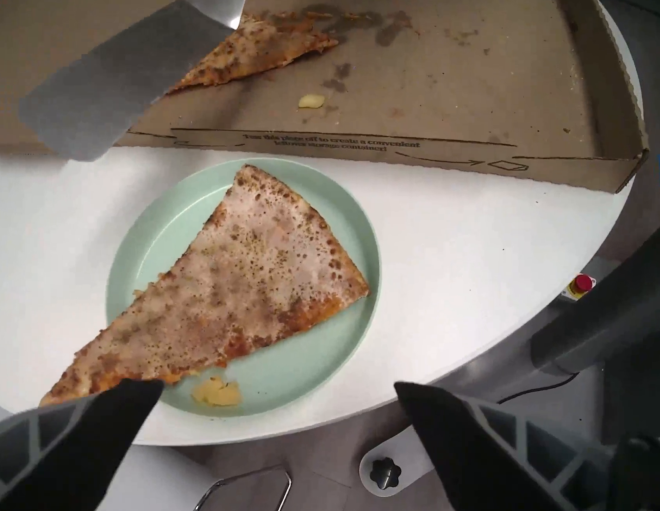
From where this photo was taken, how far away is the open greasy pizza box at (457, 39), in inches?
Around 14.0 in
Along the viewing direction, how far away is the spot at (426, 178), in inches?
Around 11.2 in
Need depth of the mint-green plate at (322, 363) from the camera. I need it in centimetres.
Around 21.8 cm
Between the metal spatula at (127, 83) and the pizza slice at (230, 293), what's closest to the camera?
The metal spatula
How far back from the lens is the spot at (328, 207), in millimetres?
Around 270 mm
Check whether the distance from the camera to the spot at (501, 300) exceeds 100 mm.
Yes
